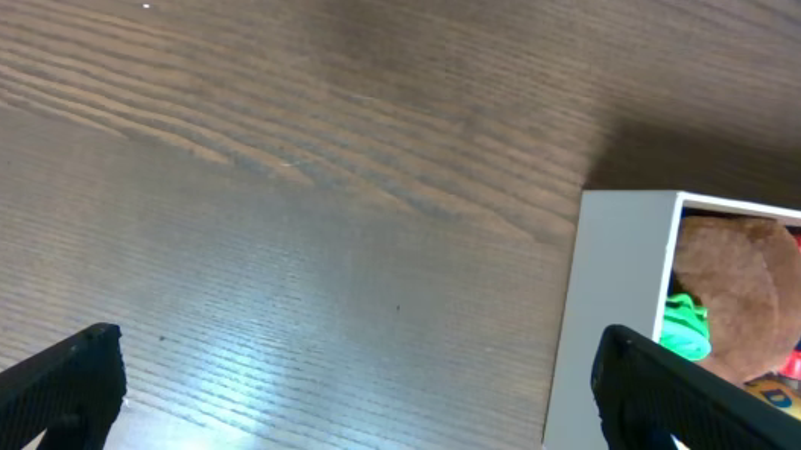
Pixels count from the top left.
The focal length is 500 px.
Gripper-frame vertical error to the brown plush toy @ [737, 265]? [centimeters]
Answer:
Shift 9.5cm down.
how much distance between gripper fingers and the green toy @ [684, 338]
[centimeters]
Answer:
Approximately 27.0cm.
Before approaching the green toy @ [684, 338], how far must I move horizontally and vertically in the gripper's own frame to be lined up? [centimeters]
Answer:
It's 19.0cm right and 13.2cm down in the gripper's frame.
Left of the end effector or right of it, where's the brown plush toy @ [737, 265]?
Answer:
I'd say right.
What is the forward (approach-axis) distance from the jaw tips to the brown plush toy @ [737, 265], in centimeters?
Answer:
Approximately 15.7cm.
